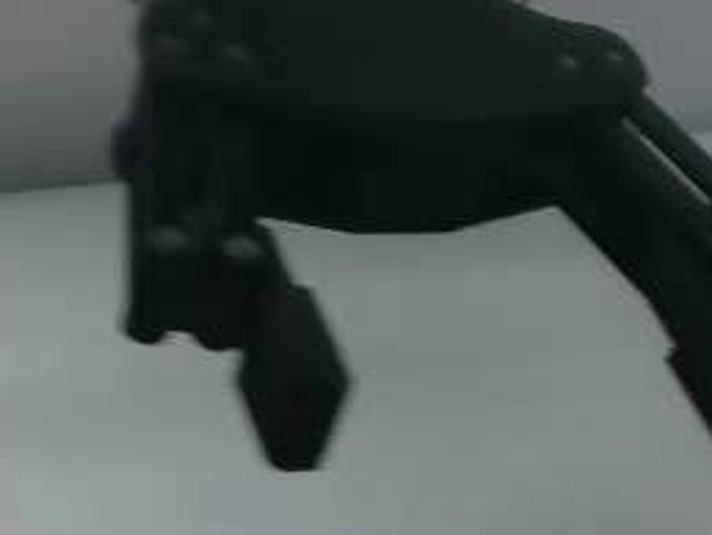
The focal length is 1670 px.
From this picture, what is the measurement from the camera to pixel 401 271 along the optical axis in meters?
0.710

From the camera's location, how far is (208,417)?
59.8 cm

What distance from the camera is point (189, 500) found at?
0.549m

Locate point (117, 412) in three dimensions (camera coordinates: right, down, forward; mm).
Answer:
(-87, 53, 606)

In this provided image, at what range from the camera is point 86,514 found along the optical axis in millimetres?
545

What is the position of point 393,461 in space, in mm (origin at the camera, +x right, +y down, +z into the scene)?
(13, 66, 567)

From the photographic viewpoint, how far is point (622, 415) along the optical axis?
593 mm

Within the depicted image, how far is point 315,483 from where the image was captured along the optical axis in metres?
0.554

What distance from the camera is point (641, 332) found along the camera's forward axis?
0.652 m

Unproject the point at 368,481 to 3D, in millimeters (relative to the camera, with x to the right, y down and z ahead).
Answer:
(4, 71, 556)

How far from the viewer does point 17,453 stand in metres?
0.581

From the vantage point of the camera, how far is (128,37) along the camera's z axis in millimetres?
829
